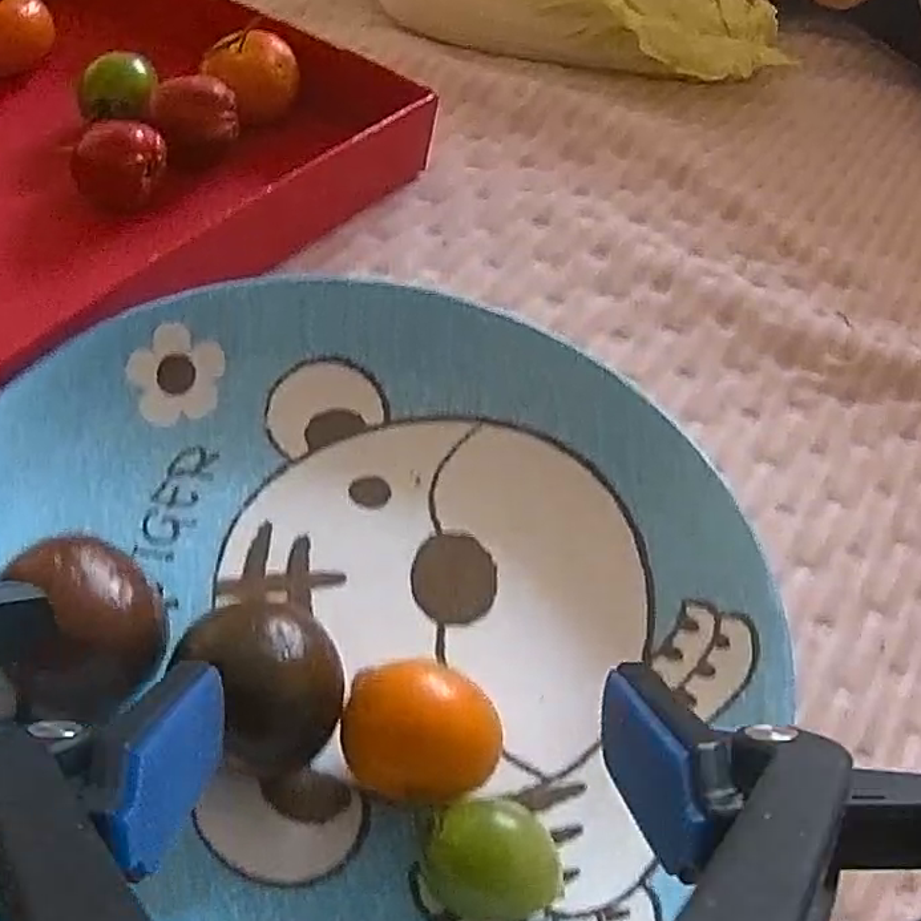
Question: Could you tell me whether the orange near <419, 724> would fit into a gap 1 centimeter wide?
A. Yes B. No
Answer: B.

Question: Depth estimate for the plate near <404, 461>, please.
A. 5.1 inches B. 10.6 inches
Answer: B.

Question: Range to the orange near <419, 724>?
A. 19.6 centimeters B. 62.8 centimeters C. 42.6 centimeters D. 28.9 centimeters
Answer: A.

